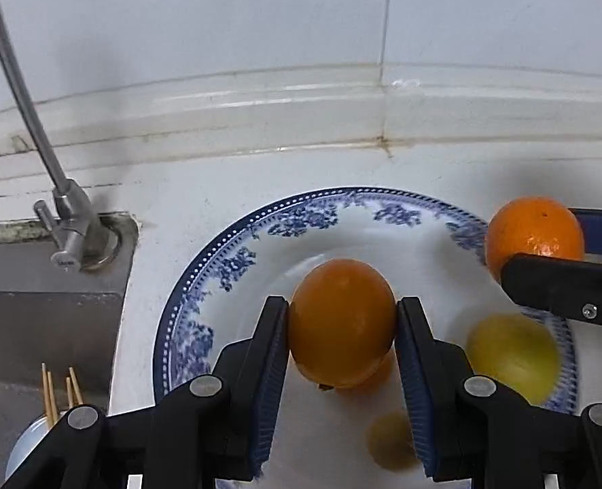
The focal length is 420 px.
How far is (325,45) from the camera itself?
269mm

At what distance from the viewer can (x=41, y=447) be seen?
63 mm

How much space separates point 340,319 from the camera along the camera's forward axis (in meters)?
0.108

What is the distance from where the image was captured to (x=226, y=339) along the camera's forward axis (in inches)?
8.41

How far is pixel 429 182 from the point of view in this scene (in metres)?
0.292

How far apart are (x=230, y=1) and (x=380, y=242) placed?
0.186 m

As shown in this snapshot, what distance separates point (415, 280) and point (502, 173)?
0.438ft

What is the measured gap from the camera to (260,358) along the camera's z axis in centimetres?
9.6

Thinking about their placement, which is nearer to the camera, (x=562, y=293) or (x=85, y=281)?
(x=562, y=293)

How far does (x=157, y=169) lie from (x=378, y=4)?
0.206m

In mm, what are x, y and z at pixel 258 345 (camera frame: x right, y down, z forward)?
(-11, 25, 101)

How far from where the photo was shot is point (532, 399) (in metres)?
0.155

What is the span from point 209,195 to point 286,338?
0.637 feet

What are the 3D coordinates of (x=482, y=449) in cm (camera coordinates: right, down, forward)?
(3.2, 3.9, 6.6)

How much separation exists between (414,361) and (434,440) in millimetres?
25

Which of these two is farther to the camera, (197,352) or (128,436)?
(197,352)

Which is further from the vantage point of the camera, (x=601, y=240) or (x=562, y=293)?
(x=601, y=240)

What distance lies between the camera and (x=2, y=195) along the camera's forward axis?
30.4cm

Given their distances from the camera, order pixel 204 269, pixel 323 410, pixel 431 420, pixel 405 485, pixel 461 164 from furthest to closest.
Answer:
pixel 461 164 → pixel 204 269 → pixel 323 410 → pixel 405 485 → pixel 431 420

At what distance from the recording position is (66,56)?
25.5 cm

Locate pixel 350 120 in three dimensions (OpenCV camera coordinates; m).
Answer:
(0.037, -0.094, 0.305)

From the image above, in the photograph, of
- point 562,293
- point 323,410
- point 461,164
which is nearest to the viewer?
point 562,293
